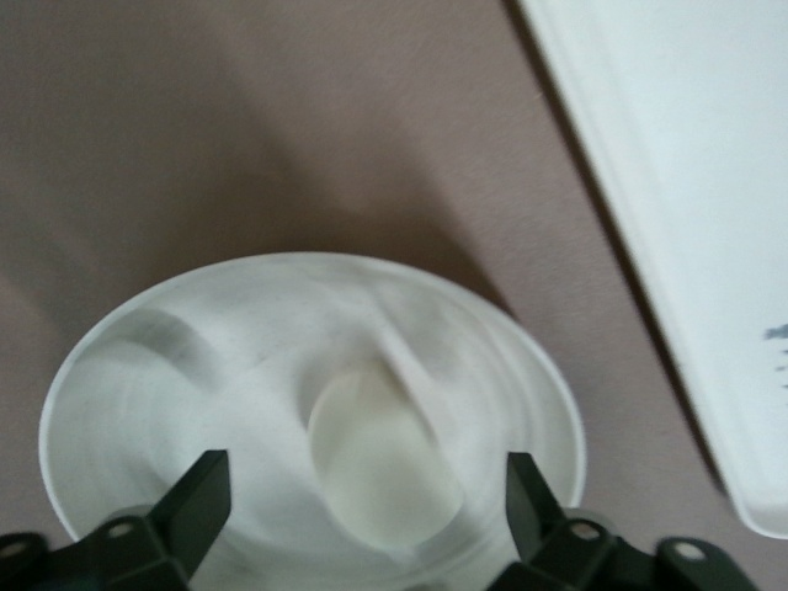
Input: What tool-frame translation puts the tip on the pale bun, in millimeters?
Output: Right by 2 mm, up by 5 mm and forward by 9 mm.
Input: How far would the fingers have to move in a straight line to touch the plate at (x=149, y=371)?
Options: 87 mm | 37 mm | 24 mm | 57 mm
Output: 87 mm
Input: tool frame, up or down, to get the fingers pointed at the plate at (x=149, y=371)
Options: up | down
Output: up
